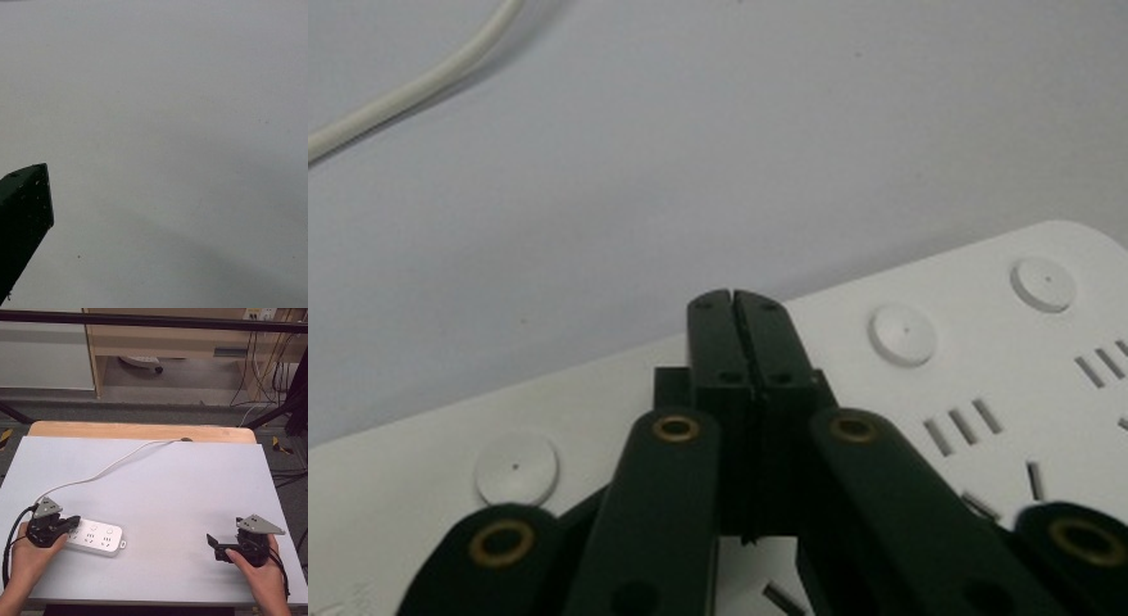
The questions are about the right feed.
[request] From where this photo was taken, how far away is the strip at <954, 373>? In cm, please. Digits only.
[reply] 12.2
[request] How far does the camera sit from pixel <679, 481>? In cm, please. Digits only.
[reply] 6.1
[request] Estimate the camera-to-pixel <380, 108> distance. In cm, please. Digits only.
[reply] 17.2
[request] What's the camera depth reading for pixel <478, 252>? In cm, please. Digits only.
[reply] 15.5
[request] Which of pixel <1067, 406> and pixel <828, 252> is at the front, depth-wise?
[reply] pixel <1067, 406>
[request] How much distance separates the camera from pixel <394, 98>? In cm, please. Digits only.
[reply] 17.5
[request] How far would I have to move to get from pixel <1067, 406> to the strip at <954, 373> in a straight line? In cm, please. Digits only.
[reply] 2.4
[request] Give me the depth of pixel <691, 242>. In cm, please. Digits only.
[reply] 16.9
